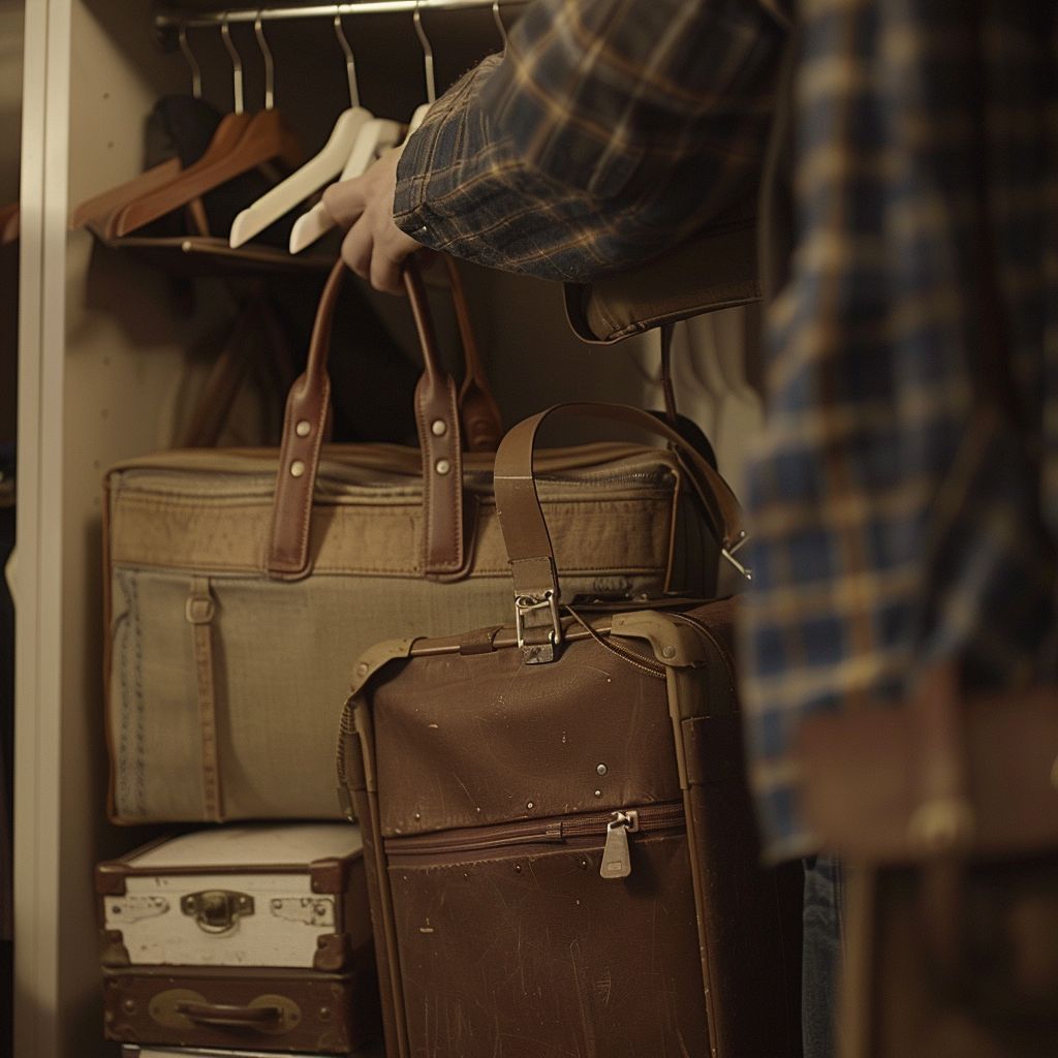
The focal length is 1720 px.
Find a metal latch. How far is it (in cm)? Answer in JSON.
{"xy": [217, 909], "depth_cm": 146.2}
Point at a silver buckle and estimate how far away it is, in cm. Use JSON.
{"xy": [537, 604], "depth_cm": 131.0}
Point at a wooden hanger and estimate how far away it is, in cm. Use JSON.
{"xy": [230, 161], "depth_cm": 159.4}
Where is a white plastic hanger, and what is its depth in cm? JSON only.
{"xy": [313, 166], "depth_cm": 157.7}
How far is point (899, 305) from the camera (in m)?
0.859
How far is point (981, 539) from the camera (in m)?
0.849
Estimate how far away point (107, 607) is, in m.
1.537
